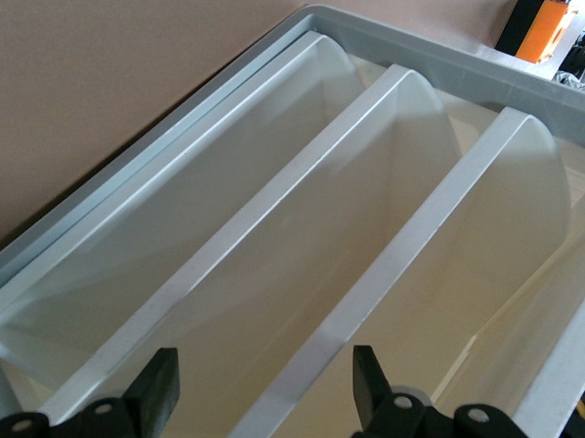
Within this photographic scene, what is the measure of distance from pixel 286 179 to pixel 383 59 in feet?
0.33

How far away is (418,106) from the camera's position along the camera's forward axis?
22.4cm

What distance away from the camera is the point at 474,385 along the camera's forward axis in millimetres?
174

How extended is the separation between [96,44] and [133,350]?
0.14m

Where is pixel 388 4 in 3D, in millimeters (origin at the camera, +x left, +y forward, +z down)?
(-81, 319, -182)

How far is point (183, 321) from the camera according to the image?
0.18 metres

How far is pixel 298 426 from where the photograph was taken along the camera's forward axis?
0.18 meters

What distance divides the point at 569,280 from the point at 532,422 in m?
0.07

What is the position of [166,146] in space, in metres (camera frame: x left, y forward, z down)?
(0.071, 0.211, -0.040)

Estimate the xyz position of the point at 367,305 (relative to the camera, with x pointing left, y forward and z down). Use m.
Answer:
(-0.030, 0.151, 0.035)

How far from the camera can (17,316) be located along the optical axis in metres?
0.19

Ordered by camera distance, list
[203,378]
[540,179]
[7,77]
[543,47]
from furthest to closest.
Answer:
[543,47]
[203,378]
[540,179]
[7,77]

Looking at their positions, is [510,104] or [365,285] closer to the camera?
[365,285]

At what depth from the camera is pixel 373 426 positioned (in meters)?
0.10

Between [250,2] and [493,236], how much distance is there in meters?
0.21

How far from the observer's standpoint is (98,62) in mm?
178

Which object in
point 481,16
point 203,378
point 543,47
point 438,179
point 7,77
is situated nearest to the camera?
point 7,77

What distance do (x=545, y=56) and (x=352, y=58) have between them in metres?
0.49

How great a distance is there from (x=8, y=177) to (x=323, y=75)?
0.18 m

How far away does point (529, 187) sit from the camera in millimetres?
214

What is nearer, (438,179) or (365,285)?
(365,285)

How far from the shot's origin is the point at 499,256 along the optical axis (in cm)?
26.0
